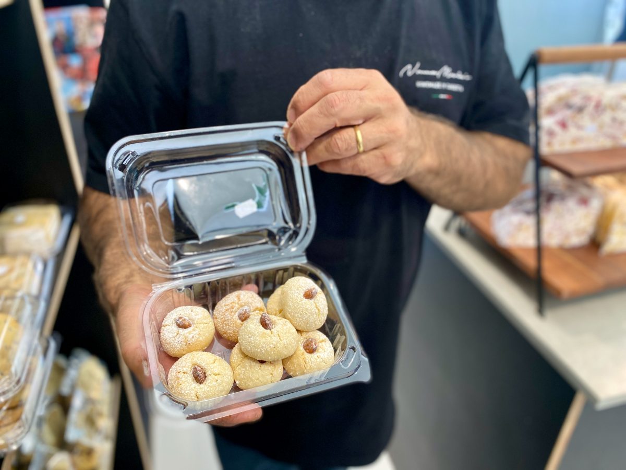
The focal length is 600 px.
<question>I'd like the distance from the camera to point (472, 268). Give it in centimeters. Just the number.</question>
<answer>88.3</answer>
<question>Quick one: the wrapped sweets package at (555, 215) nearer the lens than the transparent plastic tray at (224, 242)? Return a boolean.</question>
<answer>False</answer>
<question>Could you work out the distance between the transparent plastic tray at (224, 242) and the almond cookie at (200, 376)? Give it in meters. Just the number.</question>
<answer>0.122</answer>
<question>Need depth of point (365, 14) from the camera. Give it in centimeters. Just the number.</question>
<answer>52.0</answer>
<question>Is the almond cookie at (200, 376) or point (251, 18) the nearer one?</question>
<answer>almond cookie at (200, 376)</answer>
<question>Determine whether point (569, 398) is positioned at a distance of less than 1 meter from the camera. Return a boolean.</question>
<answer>True</answer>
